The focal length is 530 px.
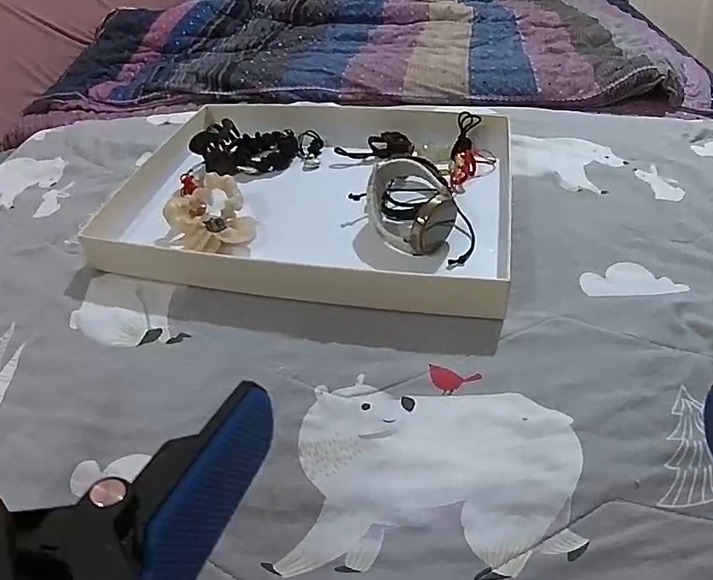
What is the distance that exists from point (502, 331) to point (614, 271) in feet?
0.346

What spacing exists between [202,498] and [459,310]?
256mm

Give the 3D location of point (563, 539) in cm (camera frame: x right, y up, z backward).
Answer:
(9.0, -12.1, -21.7)

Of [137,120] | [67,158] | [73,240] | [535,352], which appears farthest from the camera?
[137,120]

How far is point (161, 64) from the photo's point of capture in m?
1.496

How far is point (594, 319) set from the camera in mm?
315

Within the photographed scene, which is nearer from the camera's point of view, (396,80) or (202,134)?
(202,134)

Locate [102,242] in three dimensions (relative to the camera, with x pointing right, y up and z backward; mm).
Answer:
(-196, 29, -369)

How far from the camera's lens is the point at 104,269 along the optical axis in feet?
1.281

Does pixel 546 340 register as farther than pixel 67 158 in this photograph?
No

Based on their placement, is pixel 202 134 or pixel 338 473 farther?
pixel 202 134

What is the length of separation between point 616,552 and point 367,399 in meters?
0.154

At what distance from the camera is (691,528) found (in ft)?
0.668

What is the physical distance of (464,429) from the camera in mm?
271

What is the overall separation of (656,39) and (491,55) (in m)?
0.674

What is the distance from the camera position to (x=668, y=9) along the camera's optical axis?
1891 mm

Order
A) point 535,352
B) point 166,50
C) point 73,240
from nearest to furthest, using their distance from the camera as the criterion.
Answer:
point 535,352, point 73,240, point 166,50

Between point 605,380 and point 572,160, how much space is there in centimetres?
25.7

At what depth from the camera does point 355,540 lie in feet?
0.762

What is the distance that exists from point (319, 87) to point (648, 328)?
43.03 inches

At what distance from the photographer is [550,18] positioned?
5.038ft

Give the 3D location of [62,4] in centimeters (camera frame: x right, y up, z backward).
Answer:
(-115.2, 95.5, -151.6)

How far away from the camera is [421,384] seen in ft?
0.972
